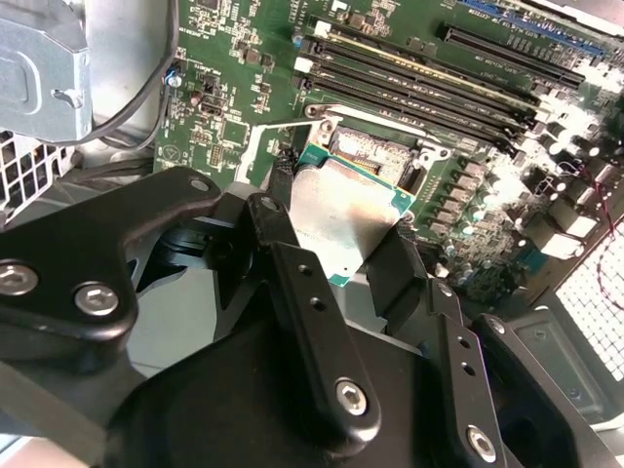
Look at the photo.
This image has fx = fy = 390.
What's the camera depth reading for the spot at pixel (611, 280) (centimeters)? A rough figure will do.
24
What's the range from the camera to the spot at pixel (144, 327) (centimeters)? A rough figure will do.
22
From the camera's point of view, which is nearer: the cpu at (346, 209) or the spot at pixel (512, 154)?
cpu at (346, 209)
Of the two, the spot at pixel (617, 81) and the spot at pixel (234, 214), which is closest to the camera?
spot at pixel (234, 214)
